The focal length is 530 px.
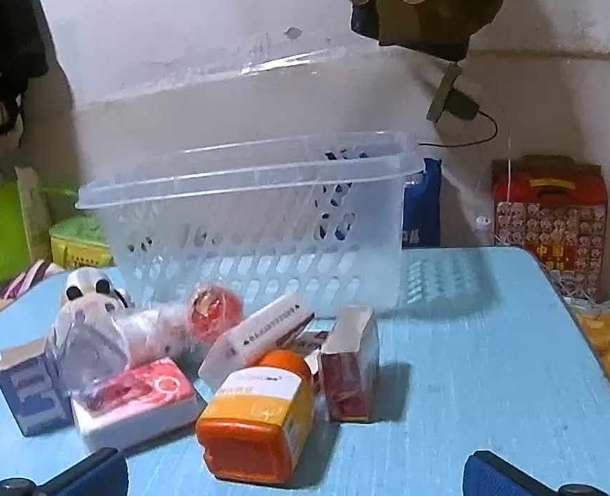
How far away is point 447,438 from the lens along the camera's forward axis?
270 millimetres

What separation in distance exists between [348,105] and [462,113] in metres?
0.254

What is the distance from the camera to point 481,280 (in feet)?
1.539

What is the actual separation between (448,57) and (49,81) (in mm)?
1039

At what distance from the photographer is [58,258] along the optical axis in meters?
1.277

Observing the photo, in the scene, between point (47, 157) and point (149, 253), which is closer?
point (149, 253)

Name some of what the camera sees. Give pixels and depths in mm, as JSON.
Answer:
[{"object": "basket", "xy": [254, 217], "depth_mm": 397}]

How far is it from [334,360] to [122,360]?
139 millimetres

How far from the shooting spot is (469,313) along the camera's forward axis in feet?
1.349

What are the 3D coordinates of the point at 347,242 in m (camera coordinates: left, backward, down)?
(-0.032, -0.398, -0.004)

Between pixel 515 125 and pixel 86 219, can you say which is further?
pixel 86 219

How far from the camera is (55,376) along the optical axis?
313 mm

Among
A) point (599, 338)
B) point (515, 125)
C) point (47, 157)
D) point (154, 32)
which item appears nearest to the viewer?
point (599, 338)

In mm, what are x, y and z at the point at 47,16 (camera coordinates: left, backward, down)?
(699, -1247, -670)

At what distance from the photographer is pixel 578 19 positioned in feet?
3.191

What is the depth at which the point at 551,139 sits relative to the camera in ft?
3.519

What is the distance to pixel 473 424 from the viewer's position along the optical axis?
0.913 feet

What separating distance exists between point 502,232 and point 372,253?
2.667 ft
